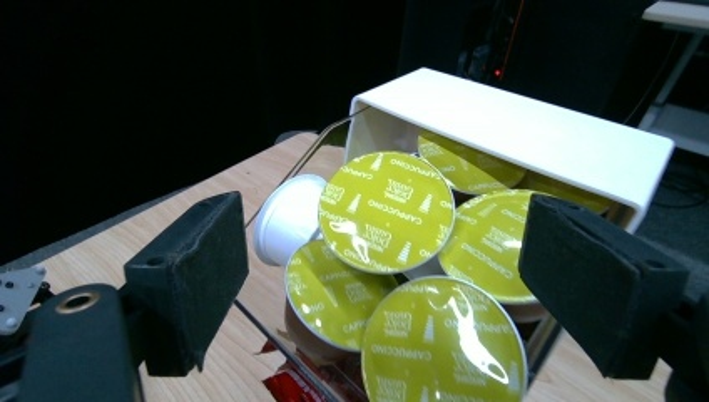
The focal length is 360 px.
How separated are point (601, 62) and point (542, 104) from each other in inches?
55.29

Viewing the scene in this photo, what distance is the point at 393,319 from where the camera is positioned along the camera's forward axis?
12.8cm

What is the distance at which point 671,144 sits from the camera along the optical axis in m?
0.16

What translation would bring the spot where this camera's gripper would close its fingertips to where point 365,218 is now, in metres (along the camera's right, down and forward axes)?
(-0.004, -0.002, 0.029)

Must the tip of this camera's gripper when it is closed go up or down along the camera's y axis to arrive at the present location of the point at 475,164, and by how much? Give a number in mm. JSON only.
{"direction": "up", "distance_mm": 26}

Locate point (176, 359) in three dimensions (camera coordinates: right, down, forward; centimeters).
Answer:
(-3.4, 3.0, 7.0)

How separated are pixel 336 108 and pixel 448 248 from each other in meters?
1.45

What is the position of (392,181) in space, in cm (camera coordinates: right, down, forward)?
(1.6, -0.8, 14.8)

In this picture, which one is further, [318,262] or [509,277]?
[318,262]

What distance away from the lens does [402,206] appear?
0.466 ft

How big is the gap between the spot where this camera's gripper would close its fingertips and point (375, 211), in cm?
3.0

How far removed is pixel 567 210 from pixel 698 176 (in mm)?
2188

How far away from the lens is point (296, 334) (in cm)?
14.1

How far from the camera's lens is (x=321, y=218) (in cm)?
14.4

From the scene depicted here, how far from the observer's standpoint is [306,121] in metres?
1.55

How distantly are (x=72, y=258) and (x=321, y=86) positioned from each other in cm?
115.3

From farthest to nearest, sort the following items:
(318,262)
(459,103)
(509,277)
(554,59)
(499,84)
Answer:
(499,84) > (554,59) > (459,103) > (318,262) > (509,277)

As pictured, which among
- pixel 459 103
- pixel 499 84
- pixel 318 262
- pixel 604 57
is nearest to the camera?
pixel 318 262

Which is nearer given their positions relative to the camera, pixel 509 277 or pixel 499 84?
pixel 509 277

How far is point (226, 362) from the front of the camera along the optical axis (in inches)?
13.27

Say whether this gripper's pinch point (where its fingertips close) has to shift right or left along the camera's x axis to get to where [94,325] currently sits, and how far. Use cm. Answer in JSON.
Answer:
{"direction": "left", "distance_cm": 5.0}

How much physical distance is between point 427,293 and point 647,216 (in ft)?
5.76

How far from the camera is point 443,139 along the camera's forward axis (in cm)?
17.6

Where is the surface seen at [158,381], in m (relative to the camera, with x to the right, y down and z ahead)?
(-0.175, 0.161, 0.324)

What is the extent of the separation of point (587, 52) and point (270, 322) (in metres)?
1.58

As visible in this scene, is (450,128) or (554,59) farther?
(554,59)

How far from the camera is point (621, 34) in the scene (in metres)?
1.19
